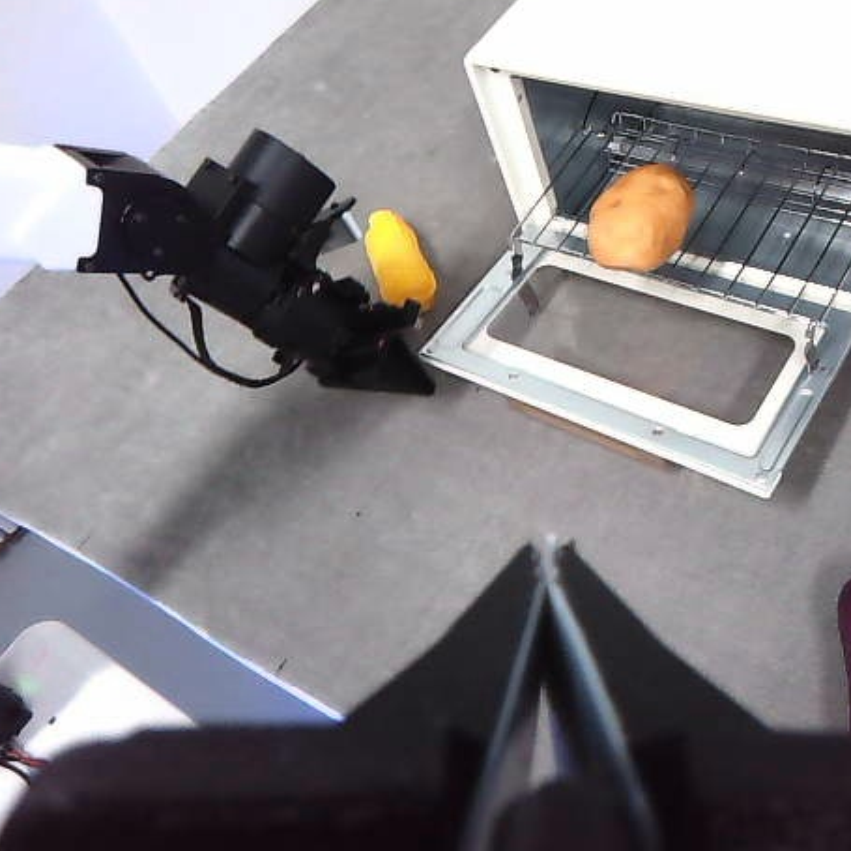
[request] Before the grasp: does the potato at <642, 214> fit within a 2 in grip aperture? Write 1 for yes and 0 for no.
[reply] 0
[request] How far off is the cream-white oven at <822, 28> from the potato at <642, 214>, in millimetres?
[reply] 158 mm.
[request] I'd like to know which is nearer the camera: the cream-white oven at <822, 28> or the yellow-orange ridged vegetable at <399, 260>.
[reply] The cream-white oven.
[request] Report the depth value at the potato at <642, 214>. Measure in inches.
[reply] 23.0 in.
